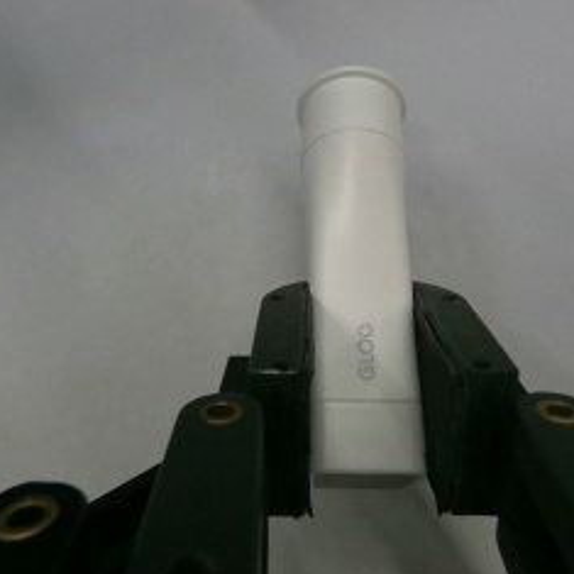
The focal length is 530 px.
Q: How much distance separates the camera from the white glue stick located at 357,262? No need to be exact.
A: The depth is 8 cm.
